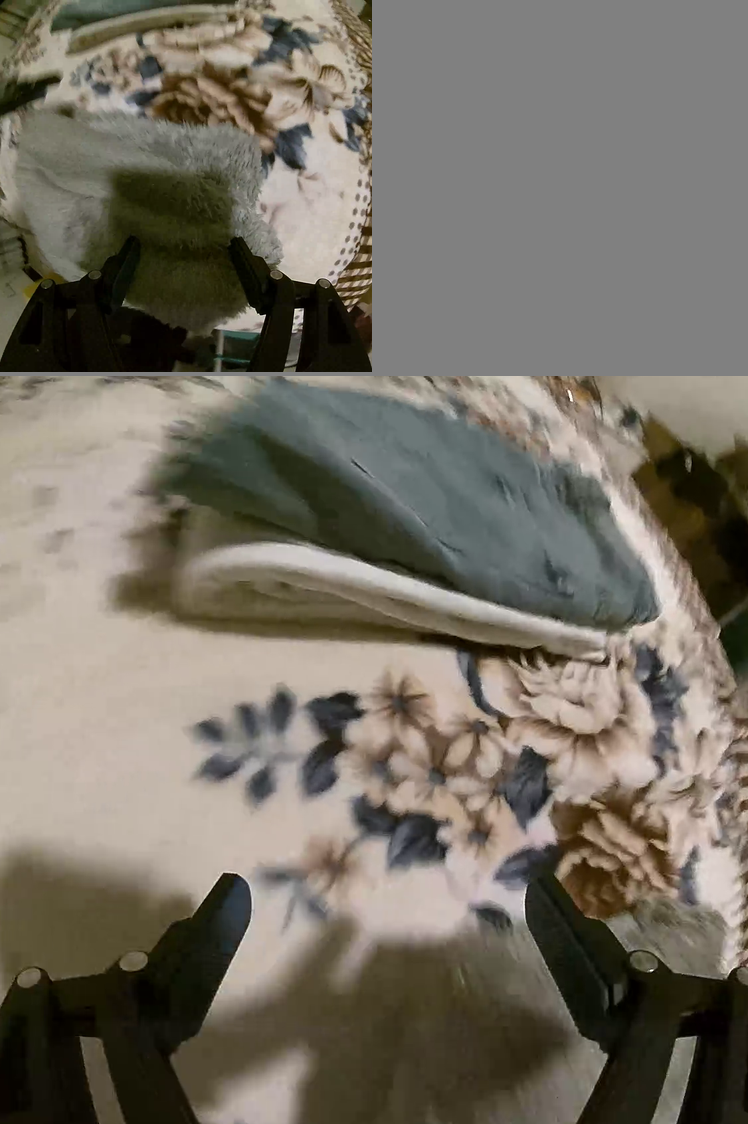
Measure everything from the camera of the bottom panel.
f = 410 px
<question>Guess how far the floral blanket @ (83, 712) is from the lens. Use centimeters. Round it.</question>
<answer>18 centimeters.</answer>
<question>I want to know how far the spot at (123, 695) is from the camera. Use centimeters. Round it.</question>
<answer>19 centimeters.</answer>
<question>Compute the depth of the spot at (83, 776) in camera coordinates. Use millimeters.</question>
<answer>175 millimeters.</answer>
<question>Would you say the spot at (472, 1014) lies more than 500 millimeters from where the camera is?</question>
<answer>Nope.</answer>
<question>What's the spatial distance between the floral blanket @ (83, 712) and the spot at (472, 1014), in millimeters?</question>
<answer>282 millimeters.</answer>
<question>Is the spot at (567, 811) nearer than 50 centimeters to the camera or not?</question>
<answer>Yep.</answer>
